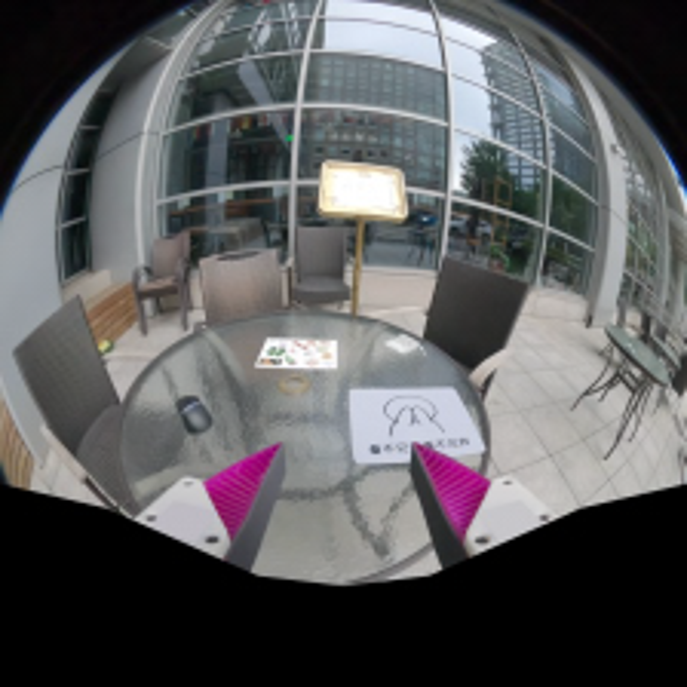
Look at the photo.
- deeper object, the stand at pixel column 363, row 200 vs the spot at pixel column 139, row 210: spot at pixel column 139, row 210
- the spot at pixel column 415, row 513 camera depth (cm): 34
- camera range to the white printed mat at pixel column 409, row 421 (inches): 21
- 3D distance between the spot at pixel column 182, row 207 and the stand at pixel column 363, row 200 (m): 2.83
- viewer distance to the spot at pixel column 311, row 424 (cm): 51
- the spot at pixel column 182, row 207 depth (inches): 104
